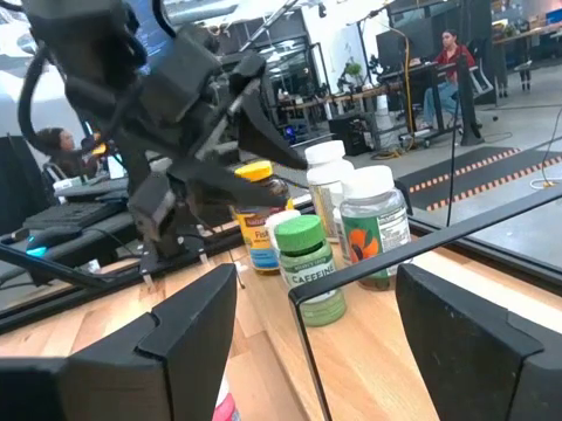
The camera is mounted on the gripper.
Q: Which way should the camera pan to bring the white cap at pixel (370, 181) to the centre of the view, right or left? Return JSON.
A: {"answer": "right"}
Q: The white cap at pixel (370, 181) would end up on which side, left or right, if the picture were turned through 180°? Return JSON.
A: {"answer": "left"}
